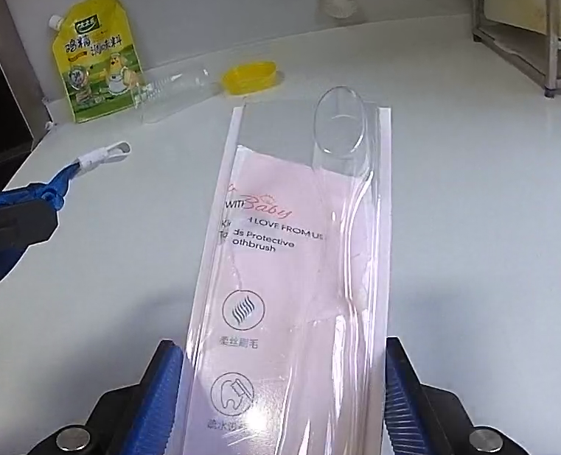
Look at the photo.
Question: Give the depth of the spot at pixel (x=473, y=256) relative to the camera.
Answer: 27.0 cm

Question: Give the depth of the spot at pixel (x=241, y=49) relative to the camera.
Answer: 61.4 cm

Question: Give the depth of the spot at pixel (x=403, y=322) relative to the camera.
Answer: 24.4 cm

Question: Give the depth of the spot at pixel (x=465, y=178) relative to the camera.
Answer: 33.5 cm

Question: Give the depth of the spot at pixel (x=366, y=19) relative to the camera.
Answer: 59.1 cm

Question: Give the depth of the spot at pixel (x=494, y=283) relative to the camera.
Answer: 25.0 cm

